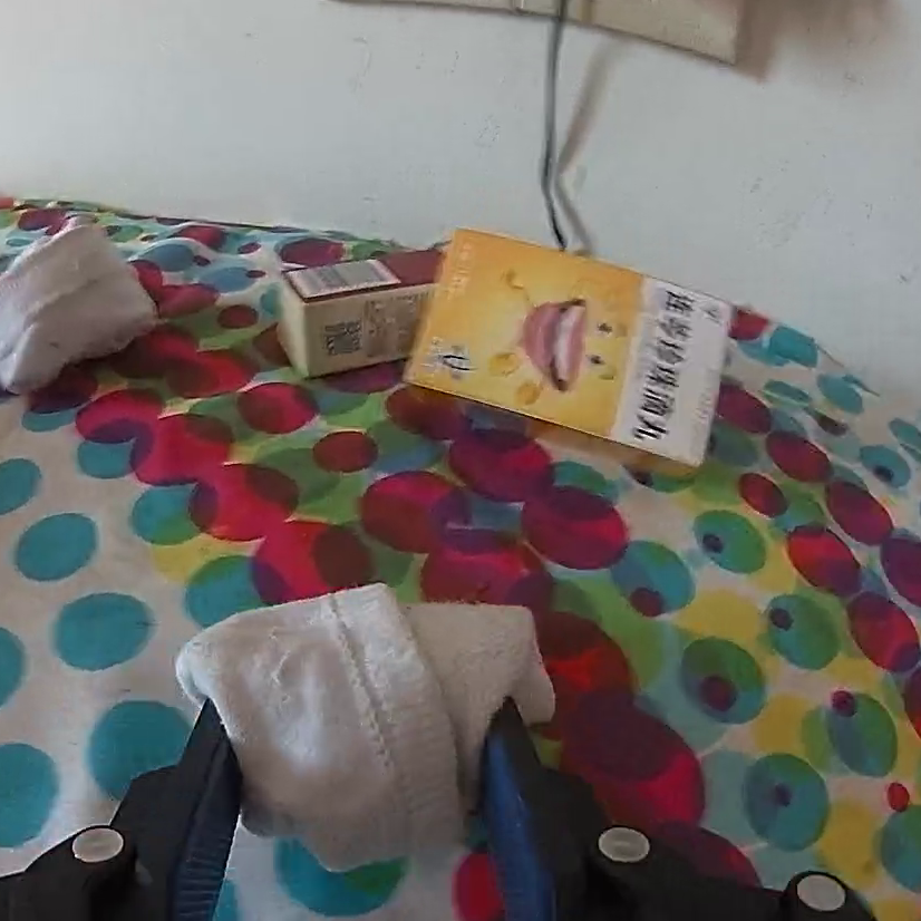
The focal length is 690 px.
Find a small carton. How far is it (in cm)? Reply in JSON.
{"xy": [352, 320], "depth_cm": 22.1}
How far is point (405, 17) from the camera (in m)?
0.23
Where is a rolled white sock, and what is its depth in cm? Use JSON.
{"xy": [352, 688], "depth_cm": 10.7}
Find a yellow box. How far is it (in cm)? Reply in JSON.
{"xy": [575, 342], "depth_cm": 18.4}
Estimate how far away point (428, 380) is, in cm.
19.5
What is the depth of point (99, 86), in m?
0.30
